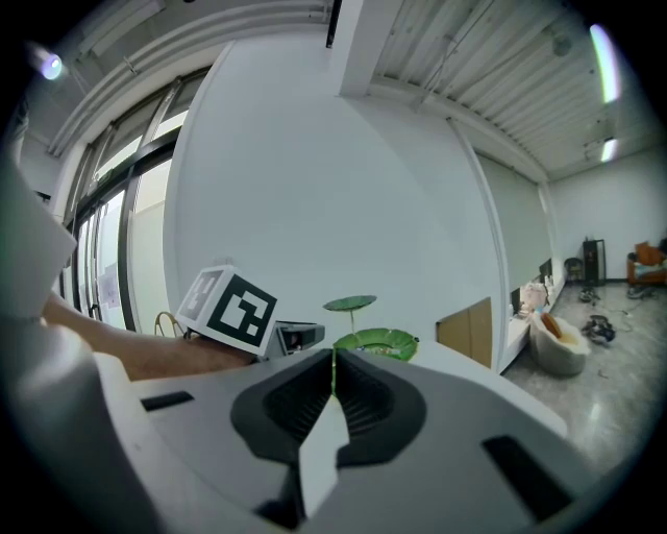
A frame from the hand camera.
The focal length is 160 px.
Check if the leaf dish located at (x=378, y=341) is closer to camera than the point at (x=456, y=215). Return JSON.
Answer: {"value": true}
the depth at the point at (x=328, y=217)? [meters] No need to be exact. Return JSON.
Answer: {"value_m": 0.75}
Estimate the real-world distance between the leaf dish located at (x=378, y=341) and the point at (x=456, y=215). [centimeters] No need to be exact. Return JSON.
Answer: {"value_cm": 105}
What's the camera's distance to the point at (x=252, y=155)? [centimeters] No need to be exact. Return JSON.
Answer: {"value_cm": 70}
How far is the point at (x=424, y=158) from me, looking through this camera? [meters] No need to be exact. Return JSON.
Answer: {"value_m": 0.88}
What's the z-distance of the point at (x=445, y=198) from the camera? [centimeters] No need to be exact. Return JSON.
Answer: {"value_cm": 88}
